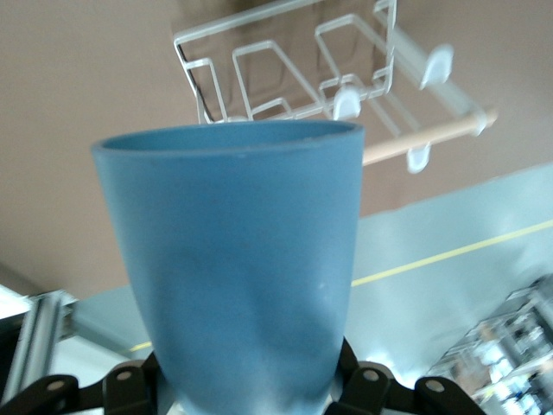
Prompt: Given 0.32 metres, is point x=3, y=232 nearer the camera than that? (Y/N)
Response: N

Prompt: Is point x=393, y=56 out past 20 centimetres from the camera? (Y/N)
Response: Y

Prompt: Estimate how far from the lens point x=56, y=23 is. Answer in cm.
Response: Looks like 30.2 centimetres.

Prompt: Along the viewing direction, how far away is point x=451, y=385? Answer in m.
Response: Roughly 0.103 metres from the viewpoint.

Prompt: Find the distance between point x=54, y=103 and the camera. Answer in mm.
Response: 355 millimetres from the camera.

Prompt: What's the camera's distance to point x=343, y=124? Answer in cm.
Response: I'd say 11.3 centimetres.

